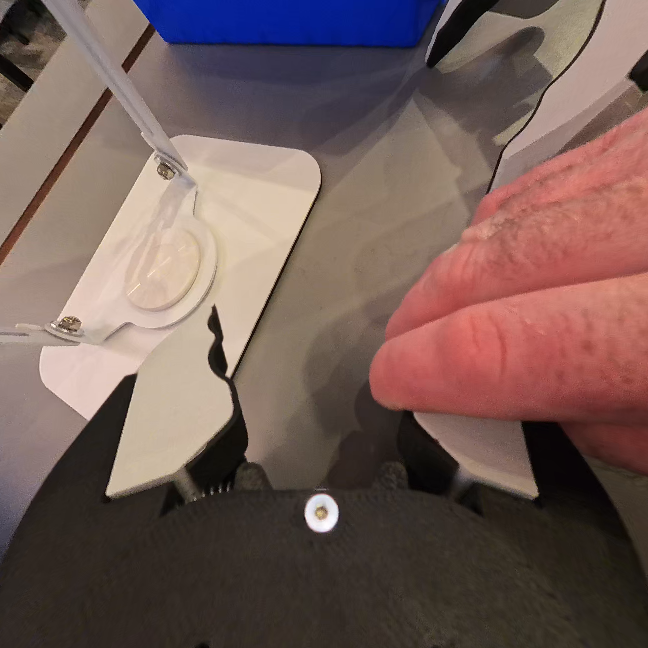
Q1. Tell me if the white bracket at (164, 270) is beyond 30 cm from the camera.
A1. no

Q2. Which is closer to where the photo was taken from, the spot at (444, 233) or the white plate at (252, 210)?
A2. the spot at (444, 233)

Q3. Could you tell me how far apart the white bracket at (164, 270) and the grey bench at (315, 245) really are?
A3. approx. 10.6 cm

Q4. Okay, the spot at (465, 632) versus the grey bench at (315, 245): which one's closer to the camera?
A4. the spot at (465, 632)

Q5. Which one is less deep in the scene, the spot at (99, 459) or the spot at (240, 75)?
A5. the spot at (99, 459)

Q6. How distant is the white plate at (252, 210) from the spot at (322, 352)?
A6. approx. 11.3 cm

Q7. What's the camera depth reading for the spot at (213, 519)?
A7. approx. 4.8 cm

